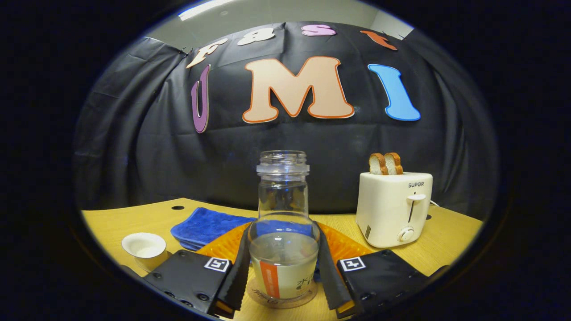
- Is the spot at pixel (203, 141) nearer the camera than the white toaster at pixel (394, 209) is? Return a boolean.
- false
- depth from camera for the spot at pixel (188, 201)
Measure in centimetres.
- Its depth is about 54.2 centimetres.
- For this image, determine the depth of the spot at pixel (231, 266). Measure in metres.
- 0.060 metres.
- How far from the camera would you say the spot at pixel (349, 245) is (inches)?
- 3.4 inches.
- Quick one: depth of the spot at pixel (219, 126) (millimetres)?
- About 499 millimetres from the camera.
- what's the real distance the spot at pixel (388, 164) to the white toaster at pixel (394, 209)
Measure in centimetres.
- roughly 14.9 centimetres
